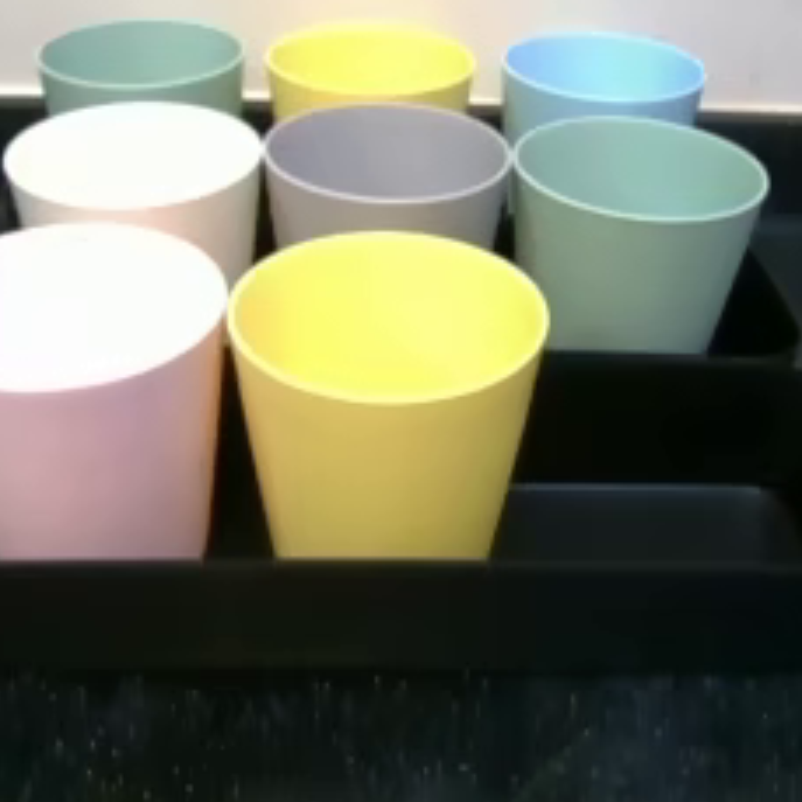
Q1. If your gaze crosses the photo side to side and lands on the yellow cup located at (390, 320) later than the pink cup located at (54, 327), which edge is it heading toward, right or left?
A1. right

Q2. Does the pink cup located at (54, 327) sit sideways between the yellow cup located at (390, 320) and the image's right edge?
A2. no

